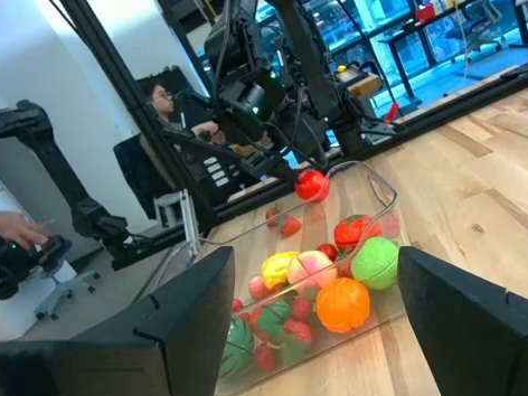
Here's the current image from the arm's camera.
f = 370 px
**Question:** If a cord tied at the lens exactly reached the red tomato at [313, 184], would it be too short for the produce-filled tupperware?
**Answer:** No

**Question:** If this photo were rotated 180 degrees, which would then sit nearer the bottom edge, the yellow pepper at [274, 267] or the red tomato at [313, 184]?
**Answer:** The red tomato

